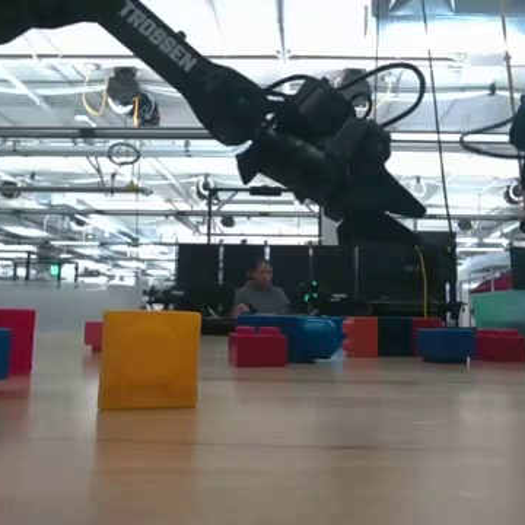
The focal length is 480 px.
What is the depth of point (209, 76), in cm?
50.1
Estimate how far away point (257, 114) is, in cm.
50.4
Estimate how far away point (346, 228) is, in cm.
54.1
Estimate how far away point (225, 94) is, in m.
0.500
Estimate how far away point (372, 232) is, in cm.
52.2
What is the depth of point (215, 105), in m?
0.496
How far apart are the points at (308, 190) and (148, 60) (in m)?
0.222
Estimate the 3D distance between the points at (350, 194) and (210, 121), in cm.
19.1
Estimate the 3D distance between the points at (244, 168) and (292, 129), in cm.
7.7
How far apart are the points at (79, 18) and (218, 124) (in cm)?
18.0
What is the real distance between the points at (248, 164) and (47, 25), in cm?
25.6
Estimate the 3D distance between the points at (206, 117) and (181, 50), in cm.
7.1
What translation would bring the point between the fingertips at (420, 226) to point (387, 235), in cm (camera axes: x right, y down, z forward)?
-2.6, 0.7, 3.8
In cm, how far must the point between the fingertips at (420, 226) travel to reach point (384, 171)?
6.8
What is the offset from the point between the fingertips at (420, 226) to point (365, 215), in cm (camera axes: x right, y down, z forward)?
-4.6, -1.8, 6.3
